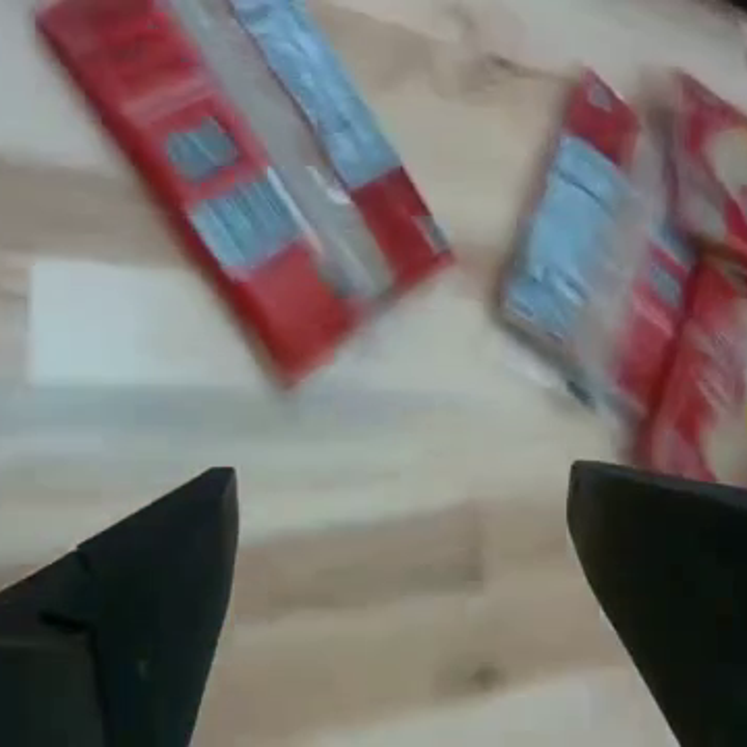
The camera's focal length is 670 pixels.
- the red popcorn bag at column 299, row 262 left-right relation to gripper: Left
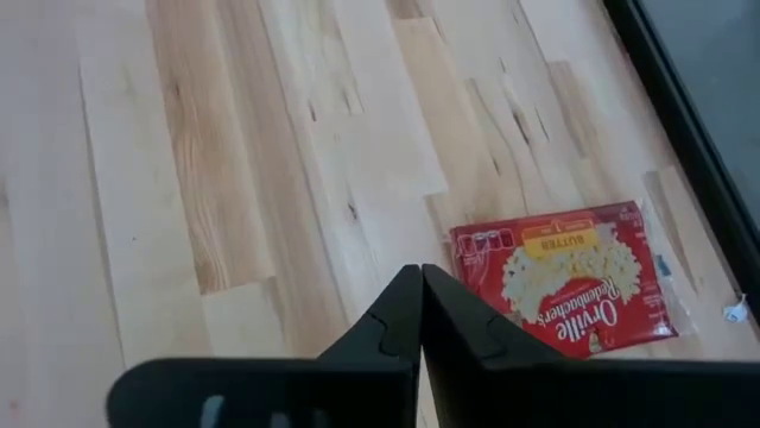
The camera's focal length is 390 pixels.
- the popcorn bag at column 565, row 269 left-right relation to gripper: Right
